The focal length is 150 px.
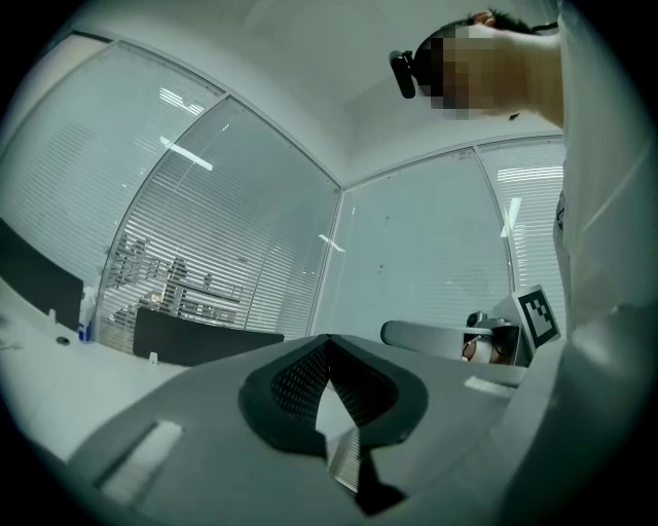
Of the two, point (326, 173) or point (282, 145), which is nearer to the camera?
point (282, 145)

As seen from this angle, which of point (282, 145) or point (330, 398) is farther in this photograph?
point (282, 145)

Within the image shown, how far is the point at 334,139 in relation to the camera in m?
1.490

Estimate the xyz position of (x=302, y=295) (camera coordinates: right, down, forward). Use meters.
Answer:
(-0.199, 0.270, 1.117)

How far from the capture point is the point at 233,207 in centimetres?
78.6

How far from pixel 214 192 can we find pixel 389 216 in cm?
111.5

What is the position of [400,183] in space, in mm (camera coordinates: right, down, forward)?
(547, -586, 1070)

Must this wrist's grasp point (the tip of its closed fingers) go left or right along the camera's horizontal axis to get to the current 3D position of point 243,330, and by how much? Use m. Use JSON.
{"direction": "left", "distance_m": 0.483}

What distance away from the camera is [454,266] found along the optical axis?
666mm

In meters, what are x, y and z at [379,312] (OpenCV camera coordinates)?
(0.294, 0.317, 0.856)

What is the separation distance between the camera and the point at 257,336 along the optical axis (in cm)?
79.8

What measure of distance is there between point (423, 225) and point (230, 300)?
3.937 feet

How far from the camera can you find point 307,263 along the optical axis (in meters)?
1.168

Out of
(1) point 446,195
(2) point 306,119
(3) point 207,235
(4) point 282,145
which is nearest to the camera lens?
(3) point 207,235

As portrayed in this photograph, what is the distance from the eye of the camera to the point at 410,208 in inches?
37.28

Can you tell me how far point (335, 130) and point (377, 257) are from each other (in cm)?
160.2

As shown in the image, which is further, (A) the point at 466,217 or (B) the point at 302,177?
(B) the point at 302,177

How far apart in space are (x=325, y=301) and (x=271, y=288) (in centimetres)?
42.2

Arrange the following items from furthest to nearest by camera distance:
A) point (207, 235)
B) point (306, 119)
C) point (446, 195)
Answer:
point (306, 119) > point (446, 195) > point (207, 235)

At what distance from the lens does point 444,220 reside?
76.9 centimetres

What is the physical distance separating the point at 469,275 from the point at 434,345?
30.85 inches

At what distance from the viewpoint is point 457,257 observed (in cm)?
67.1

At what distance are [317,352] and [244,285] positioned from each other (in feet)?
2.869

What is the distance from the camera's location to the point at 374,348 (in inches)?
3.40

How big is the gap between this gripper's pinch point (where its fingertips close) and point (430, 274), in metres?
0.822

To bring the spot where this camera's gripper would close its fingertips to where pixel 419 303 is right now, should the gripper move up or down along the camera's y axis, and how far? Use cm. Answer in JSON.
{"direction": "down", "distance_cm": 18.1}

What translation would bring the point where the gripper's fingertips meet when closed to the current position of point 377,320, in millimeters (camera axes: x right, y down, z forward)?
(273, 304, 737)
